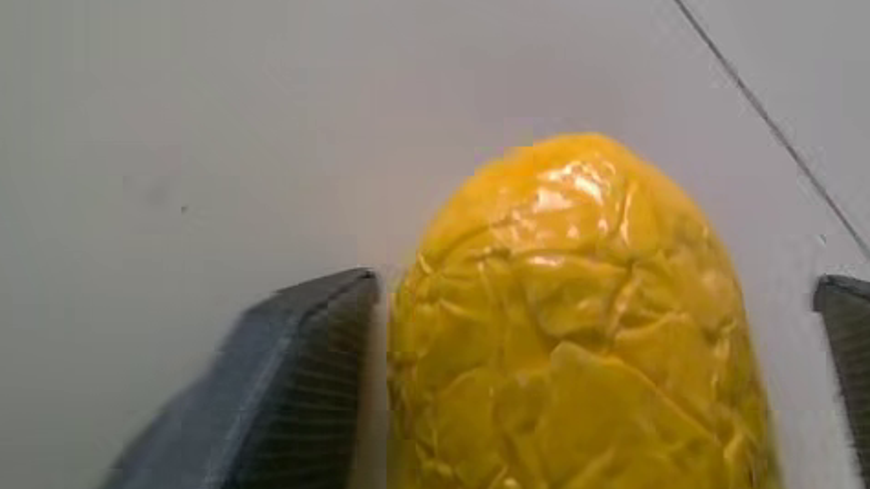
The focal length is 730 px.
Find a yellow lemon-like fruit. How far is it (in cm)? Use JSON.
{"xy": [588, 482], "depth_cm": 7.0}
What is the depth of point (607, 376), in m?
0.073
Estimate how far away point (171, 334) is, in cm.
8.9
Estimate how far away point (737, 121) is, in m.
0.167
